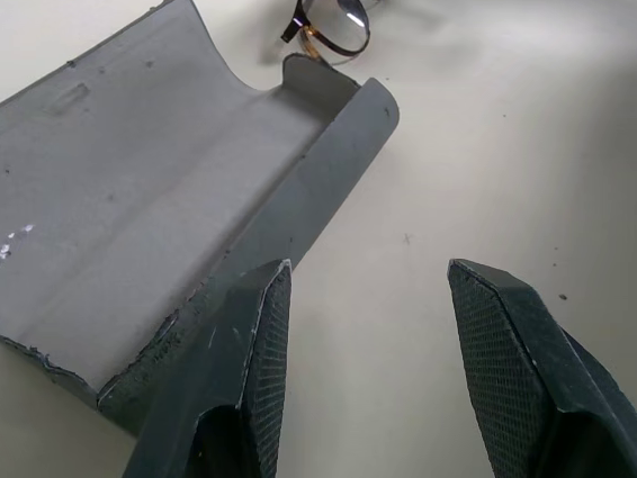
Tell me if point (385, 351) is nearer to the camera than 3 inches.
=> no
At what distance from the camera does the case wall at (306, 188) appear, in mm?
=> 149 millimeters
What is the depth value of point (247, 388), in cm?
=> 6.2 centimeters
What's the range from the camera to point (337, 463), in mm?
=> 115 millimeters
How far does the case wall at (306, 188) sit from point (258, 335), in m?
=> 0.085 meters
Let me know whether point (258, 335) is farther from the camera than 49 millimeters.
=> yes
